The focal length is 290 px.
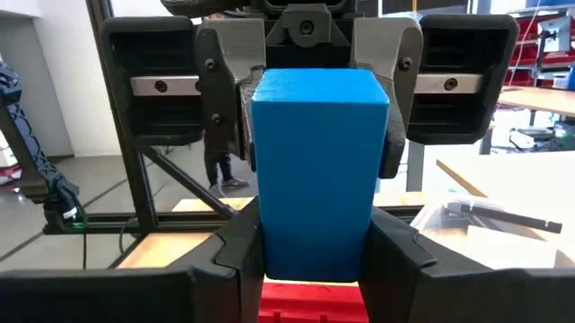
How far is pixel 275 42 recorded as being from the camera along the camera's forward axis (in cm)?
14.8

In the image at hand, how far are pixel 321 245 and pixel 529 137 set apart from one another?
13.594 feet

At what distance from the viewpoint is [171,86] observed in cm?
15.2

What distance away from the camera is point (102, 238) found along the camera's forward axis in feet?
2.43

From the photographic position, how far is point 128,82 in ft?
0.49

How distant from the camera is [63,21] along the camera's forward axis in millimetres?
3836

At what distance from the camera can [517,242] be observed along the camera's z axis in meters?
0.40

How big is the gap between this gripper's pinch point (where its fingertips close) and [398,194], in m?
0.75

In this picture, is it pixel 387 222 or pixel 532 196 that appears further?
pixel 532 196

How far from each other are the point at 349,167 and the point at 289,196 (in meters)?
0.02

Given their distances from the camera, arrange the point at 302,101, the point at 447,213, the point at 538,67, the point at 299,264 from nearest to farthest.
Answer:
the point at 302,101 < the point at 299,264 < the point at 447,213 < the point at 538,67

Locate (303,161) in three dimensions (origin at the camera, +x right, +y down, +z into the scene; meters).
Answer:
(0.004, 0.001, 0.073)

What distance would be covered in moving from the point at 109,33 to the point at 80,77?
478.8 centimetres

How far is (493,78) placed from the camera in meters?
0.14

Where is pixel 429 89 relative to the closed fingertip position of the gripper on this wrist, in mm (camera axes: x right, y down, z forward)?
(62, -53, 38)

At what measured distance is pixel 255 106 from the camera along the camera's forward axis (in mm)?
67

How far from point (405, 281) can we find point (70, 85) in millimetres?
5021

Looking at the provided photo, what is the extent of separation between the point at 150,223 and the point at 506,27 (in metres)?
0.73

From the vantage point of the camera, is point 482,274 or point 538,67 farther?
point 538,67

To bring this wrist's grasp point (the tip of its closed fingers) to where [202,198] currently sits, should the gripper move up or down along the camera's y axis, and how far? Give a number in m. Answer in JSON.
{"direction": "down", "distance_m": 0.071}

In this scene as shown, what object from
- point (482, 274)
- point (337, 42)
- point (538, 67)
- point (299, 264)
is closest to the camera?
point (482, 274)

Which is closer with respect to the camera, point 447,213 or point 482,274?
point 482,274

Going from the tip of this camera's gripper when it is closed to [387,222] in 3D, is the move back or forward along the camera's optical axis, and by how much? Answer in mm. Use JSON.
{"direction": "back", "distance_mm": 27}

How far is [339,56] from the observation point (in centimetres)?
15.0

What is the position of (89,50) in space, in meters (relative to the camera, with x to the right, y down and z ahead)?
(-2.609, -1.439, 3.882)

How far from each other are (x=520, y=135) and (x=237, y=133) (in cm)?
417.7

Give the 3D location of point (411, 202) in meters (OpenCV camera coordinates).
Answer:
(0.322, 0.111, 0.747)
